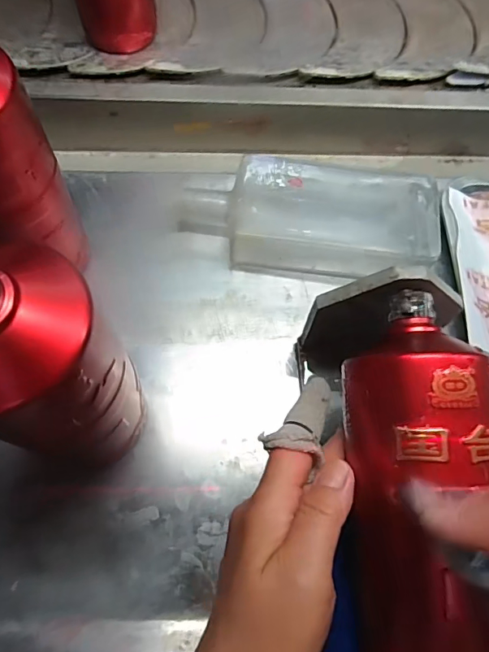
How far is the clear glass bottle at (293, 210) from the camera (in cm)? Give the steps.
Edges: (178, 204), (441, 232)
Actual size ~ 23.7 cm
Apparent size = sqrt((441 - 178)**2 + (232 - 204)**2) = 264 px
Focal length ~ 460 px
Depth = focal length * actual size / apparent size = 460 * 23.7 / 264 = 41.3 cm
